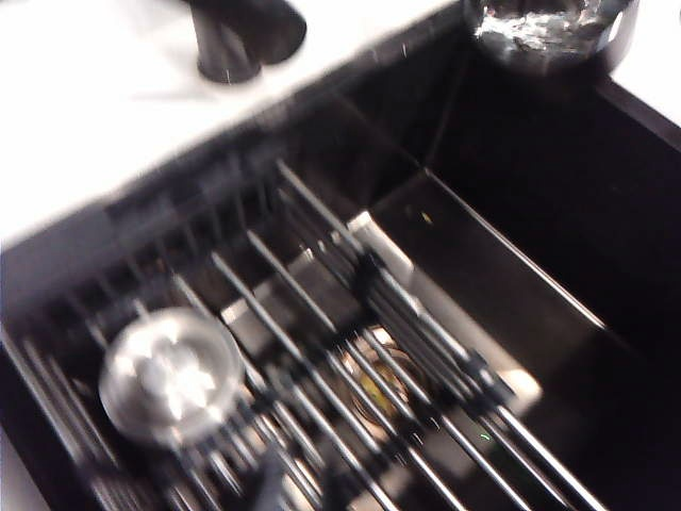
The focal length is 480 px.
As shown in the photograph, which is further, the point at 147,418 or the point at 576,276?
the point at 576,276

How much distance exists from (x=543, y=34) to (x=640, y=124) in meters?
0.11

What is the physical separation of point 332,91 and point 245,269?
156mm

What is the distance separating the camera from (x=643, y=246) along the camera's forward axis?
43.4 centimetres

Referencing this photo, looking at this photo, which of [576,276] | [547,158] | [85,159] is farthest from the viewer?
[576,276]

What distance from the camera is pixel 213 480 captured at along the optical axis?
299mm

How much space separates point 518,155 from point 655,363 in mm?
249

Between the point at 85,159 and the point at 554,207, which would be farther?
the point at 554,207

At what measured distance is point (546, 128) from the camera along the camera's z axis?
442 millimetres

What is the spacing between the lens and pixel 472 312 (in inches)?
20.30

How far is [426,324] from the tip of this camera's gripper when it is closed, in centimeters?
21.0

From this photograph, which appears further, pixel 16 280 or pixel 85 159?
pixel 85 159

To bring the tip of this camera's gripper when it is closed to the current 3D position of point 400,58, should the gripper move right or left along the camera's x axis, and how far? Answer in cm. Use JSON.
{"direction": "right", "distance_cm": 5.1}

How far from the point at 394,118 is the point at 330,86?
0.10m

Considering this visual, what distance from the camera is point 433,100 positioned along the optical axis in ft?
1.58

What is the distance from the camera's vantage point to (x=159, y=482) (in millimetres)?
292

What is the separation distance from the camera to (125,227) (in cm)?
29.2

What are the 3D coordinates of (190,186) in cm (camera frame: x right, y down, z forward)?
(-10.2, -4.5, 31.0)

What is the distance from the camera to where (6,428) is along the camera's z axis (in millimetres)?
237

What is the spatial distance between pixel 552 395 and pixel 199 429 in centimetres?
34.4

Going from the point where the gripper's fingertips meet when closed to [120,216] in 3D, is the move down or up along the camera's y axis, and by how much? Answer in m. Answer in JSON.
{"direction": "up", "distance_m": 0.062}

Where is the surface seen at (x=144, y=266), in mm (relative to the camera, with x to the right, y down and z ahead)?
(-136, 7, 321)

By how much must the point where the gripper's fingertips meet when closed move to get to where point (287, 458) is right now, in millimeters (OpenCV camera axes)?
(-30, 90, 212)

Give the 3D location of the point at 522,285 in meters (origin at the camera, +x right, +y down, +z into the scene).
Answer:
(0.191, 0.032, 0.533)

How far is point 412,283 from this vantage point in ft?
1.73

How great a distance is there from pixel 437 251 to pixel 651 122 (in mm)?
237

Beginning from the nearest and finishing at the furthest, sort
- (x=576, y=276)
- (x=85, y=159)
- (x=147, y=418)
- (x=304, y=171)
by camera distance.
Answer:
(x=147, y=418) → (x=85, y=159) → (x=304, y=171) → (x=576, y=276)
